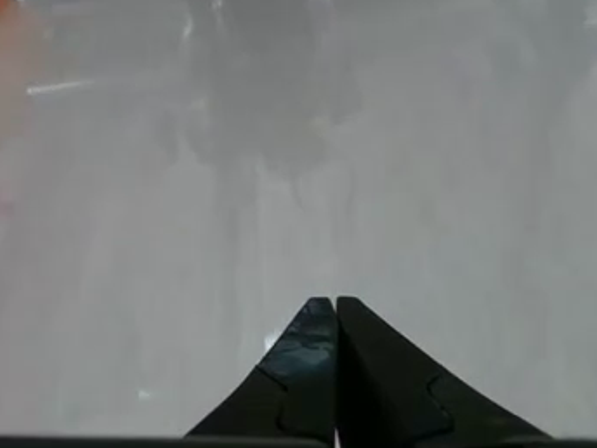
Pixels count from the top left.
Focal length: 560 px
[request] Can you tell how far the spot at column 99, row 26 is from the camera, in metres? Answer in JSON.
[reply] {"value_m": 0.459}
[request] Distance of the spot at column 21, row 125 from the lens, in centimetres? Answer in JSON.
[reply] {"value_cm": 36.2}
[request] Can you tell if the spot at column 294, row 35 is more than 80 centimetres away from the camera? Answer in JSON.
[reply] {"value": false}
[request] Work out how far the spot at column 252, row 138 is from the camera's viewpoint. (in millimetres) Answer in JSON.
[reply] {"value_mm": 305}
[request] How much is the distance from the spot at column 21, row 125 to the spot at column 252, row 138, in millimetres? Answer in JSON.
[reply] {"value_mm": 167}
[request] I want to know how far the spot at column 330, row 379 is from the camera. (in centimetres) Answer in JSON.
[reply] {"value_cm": 7.2}
